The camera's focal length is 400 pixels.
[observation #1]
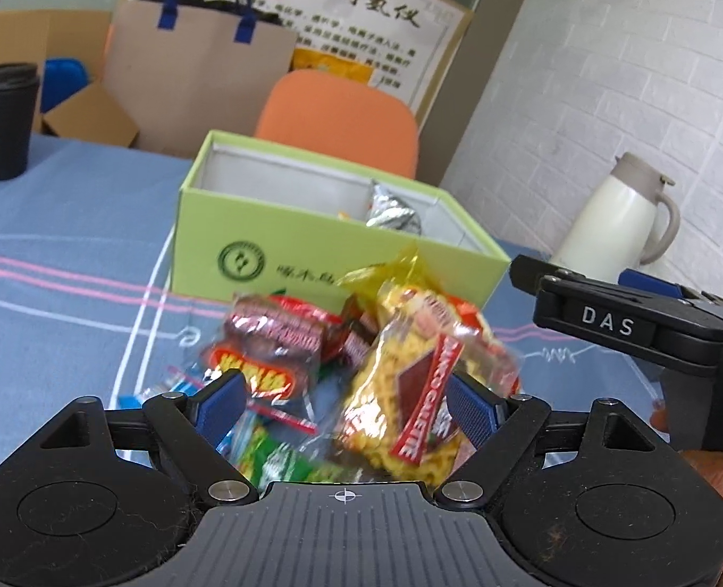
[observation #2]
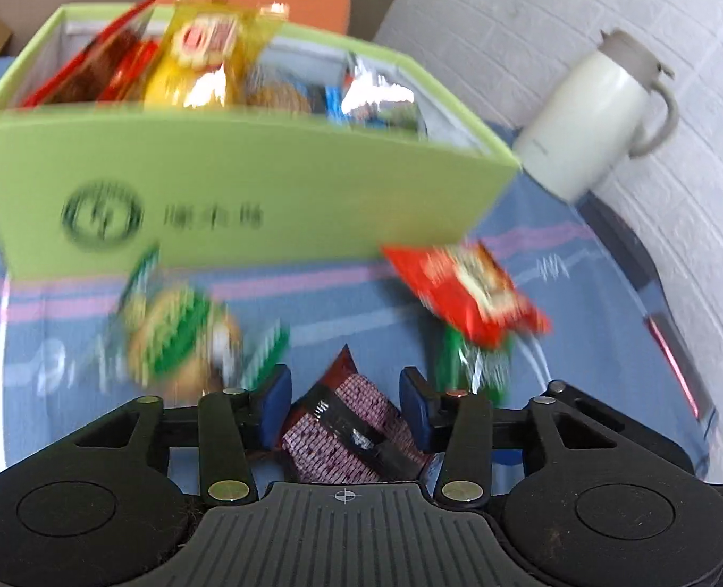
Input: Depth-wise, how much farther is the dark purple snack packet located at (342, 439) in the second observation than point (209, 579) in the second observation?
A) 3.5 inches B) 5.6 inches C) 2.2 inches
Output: A) 3.5 inches
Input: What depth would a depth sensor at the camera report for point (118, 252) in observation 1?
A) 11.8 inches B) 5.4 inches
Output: A) 11.8 inches
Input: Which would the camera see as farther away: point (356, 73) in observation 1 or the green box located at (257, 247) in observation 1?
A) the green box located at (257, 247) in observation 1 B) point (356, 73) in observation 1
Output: B) point (356, 73) in observation 1
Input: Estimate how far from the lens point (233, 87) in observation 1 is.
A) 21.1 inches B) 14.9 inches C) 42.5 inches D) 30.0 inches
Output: D) 30.0 inches
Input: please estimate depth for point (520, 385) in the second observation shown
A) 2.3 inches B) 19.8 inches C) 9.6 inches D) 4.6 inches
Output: C) 9.6 inches
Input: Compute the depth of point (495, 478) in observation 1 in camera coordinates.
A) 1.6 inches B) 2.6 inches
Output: B) 2.6 inches
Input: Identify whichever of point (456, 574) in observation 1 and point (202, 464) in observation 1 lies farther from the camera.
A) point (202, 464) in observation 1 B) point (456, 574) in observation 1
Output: A) point (202, 464) in observation 1
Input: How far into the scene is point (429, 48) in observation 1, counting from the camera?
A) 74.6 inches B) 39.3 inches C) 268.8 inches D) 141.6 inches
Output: B) 39.3 inches
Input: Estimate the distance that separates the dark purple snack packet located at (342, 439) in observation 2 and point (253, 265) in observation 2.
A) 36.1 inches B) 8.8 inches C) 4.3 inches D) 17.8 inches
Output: C) 4.3 inches
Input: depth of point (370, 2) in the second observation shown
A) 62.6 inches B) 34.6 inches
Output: B) 34.6 inches
